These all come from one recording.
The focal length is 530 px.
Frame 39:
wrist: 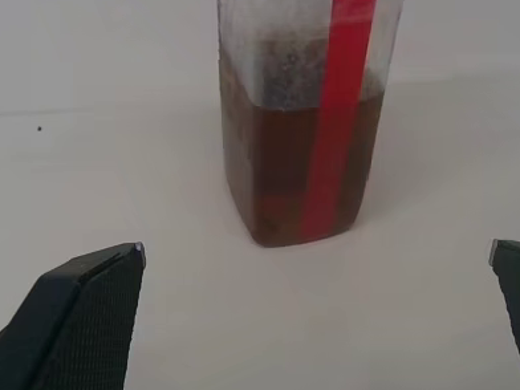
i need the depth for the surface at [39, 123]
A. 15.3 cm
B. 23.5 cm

B

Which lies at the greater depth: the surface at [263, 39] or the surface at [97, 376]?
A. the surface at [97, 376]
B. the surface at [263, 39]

B

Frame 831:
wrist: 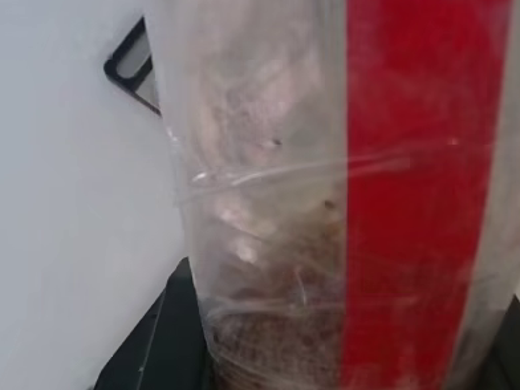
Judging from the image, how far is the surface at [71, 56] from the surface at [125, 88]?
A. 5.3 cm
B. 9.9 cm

A

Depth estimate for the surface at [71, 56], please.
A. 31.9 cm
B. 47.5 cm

B

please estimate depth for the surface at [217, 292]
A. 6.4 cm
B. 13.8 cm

A

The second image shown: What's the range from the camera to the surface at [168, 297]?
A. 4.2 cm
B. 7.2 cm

B

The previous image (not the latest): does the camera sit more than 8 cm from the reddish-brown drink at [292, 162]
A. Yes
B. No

A

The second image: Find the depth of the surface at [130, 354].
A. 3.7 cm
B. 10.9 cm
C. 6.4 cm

C

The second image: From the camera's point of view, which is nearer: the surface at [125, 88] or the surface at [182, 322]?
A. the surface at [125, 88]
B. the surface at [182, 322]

B

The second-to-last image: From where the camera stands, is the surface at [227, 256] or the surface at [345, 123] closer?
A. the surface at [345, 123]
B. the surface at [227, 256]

A

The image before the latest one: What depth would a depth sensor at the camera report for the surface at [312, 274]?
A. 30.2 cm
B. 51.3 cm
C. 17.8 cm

C

